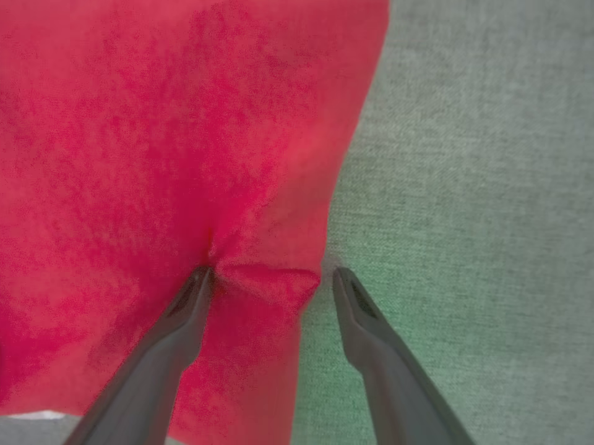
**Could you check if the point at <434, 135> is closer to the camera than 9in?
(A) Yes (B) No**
A

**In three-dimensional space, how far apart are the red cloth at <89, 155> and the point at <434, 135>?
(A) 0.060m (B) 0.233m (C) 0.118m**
C

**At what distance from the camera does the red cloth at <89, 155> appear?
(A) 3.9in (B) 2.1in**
A

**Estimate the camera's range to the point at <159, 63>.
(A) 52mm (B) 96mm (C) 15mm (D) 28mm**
B

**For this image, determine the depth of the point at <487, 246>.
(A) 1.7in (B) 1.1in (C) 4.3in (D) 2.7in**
C

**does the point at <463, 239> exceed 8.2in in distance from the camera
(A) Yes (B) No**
B

